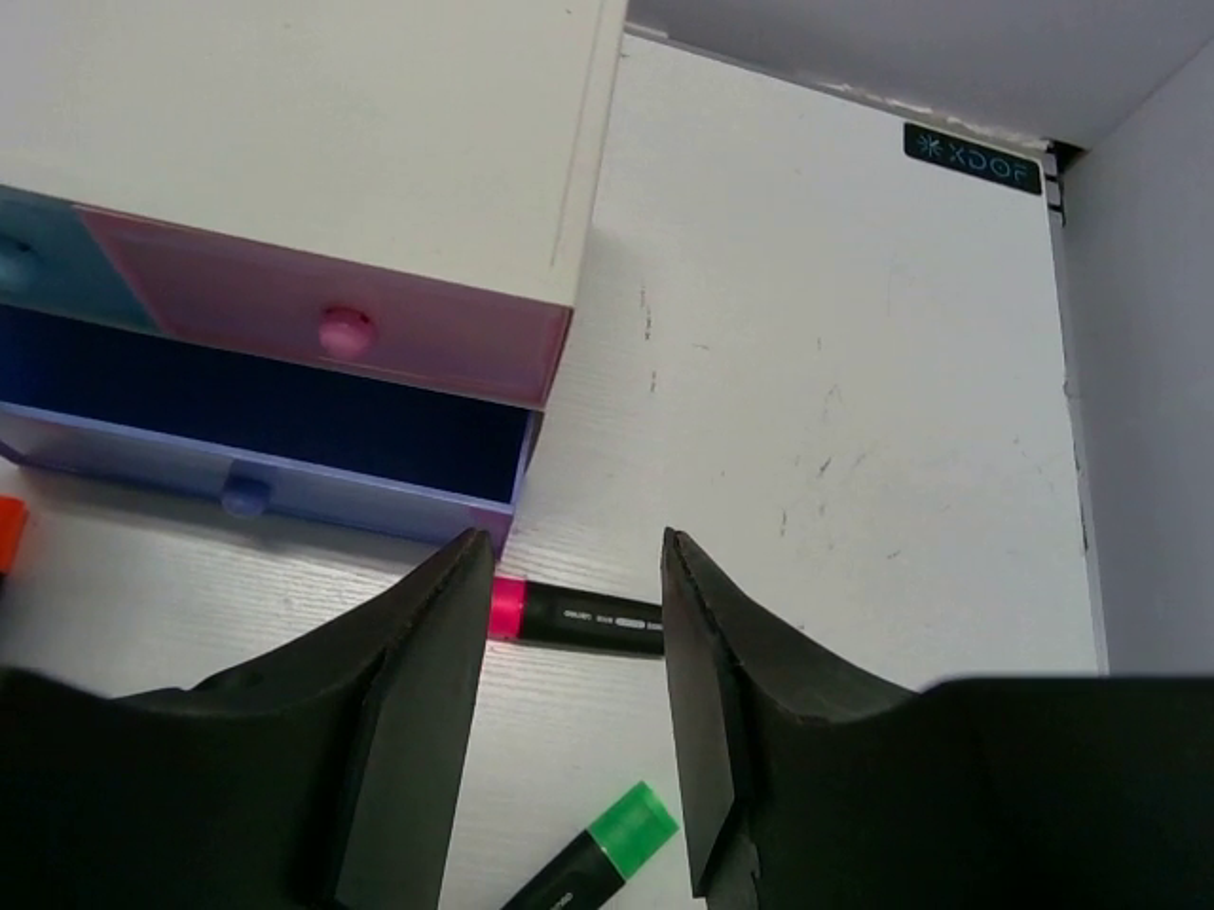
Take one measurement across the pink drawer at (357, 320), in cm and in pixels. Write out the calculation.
True span ≈ 15.2 cm
Opposite edges: (118, 270), (558, 362)
Span in pixels = √((558 - 118)² + (362 - 270)²) = 450 px
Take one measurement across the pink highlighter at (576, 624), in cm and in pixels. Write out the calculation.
True span ≈ 2.6 cm
Opposite edges: (574, 646), (581, 590)
Span in pixels = √((581 - 574)² + (646 - 590)²) = 56 px
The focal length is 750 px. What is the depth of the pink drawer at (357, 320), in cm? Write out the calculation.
Depth = focal length × true span / span in pixels = 750 × 15.2 / 450 = 25.3 cm
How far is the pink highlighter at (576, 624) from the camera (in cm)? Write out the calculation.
Depth = focal length × true span / span in pixels = 750 × 2.6 / 56 = 34.8 cm
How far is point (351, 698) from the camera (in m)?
0.07
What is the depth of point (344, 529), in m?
0.35
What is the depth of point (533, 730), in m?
0.34
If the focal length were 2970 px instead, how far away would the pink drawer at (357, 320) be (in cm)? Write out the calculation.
Depth = focal length × true span / span in pixels = 2970 × 15.2 / 450 = 100.3 cm
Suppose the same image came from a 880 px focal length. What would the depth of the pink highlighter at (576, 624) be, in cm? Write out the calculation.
Depth = focal length × true span / span in pixels = 880 × 2.6 / 56 = 40.9 cm
